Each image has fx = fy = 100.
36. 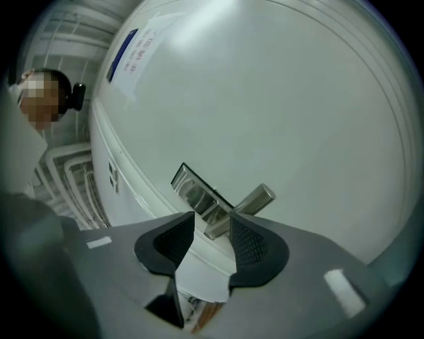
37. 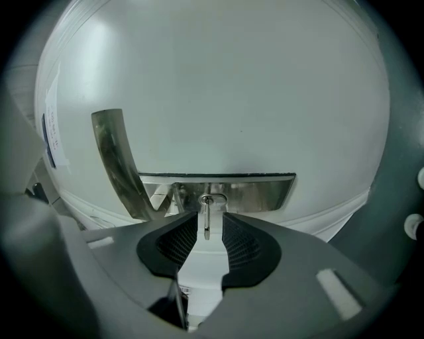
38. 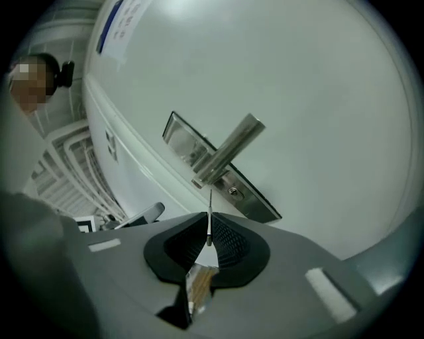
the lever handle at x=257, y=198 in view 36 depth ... 100mm.
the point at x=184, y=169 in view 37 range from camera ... 133mm.
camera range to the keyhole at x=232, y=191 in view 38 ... 206mm.
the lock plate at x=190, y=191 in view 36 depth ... 196mm.
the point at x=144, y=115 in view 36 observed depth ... 205mm.
